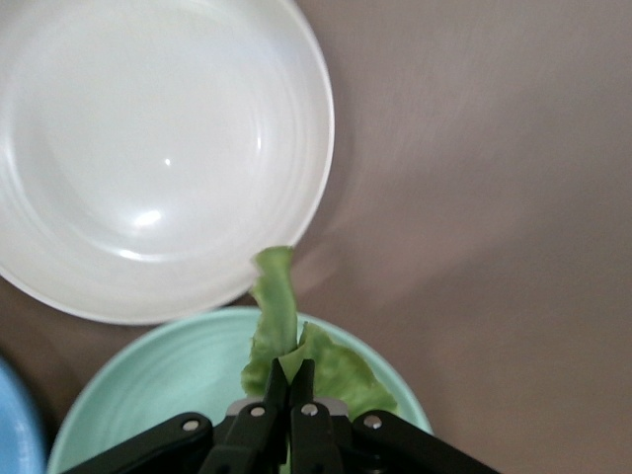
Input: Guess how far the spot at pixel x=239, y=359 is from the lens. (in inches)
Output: Approximately 8.3 in.
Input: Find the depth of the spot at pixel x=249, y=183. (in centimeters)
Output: Approximately 21.1 cm.
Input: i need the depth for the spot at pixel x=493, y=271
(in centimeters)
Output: Approximately 22.6 cm.
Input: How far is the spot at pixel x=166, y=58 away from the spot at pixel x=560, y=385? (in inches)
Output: Approximately 11.7 in.
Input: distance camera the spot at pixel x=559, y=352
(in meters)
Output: Approximately 0.228 m.
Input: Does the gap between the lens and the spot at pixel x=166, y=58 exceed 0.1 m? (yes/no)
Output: Yes.
